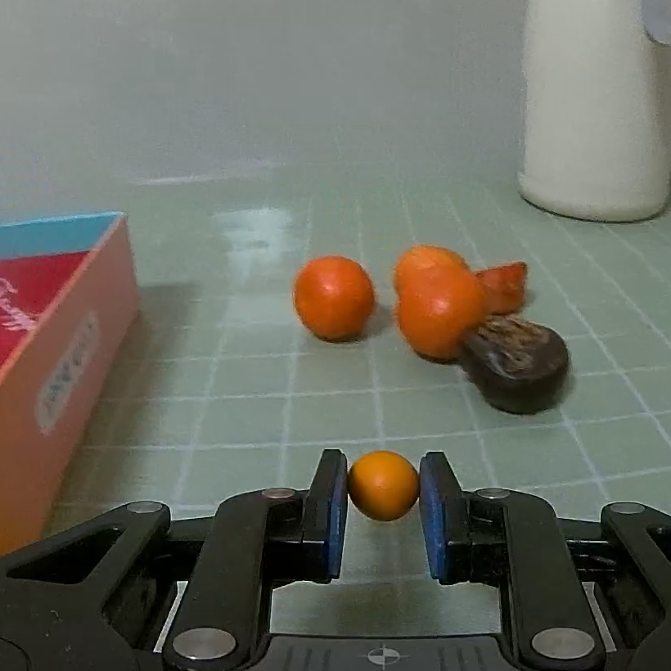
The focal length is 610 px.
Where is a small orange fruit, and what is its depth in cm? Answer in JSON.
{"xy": [332, 288], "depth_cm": 28.1}
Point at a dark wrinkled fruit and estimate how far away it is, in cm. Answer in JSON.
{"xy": [518, 362], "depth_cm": 23.3}
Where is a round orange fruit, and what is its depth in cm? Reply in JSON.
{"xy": [441, 303], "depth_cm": 26.3}
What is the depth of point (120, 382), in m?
0.27
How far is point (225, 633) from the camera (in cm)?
6.2
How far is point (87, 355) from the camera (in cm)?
23.9
